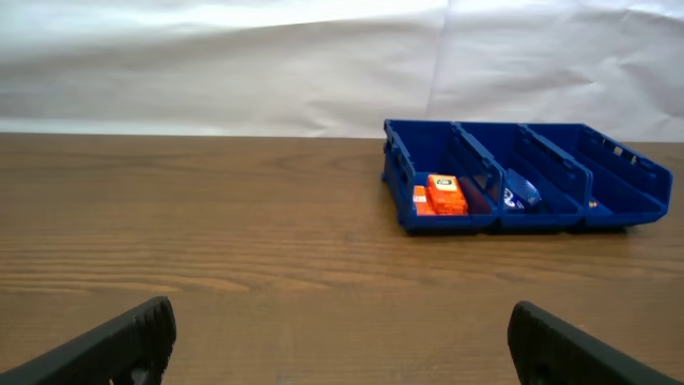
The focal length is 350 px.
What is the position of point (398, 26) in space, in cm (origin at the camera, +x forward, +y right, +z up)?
(52.1, 9.6, 25.2)

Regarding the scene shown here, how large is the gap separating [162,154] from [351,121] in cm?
30.7

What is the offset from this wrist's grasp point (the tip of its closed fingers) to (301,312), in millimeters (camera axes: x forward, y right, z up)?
(199, -28, -66)

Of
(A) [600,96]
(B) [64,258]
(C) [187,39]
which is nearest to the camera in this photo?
(B) [64,258]

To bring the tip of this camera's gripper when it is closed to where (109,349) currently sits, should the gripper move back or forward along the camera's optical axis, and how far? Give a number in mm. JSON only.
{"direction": "back", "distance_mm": 22}

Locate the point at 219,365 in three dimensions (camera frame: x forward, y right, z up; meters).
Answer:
(0.252, -0.084, -0.126)

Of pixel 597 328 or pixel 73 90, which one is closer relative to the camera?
pixel 597 328

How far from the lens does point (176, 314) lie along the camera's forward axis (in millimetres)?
287

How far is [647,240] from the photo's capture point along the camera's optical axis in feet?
1.326

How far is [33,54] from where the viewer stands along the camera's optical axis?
20.47 inches

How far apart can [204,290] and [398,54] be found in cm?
44.1

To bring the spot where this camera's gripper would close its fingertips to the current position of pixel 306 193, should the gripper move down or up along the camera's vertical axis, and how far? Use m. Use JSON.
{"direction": "up", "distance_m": 0.036}

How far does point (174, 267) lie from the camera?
0.332m

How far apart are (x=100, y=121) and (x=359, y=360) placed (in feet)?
1.889

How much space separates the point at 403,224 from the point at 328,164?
0.180m

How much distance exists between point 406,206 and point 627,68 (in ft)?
1.708

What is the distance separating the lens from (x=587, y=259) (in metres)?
0.371

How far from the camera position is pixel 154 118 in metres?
0.579

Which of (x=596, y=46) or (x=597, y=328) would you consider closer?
(x=597, y=328)

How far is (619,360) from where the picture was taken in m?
0.064

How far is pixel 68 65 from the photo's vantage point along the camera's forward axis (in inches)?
20.88

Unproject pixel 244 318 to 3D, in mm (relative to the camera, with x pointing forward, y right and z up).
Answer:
(288, -75, -104)

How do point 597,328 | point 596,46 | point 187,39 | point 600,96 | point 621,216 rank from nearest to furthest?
point 597,328, point 621,216, point 187,39, point 596,46, point 600,96

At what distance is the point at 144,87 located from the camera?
0.552 m

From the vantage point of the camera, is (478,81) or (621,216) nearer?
(621,216)

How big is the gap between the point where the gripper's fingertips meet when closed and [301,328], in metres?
0.202

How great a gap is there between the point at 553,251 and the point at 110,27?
2.170 feet
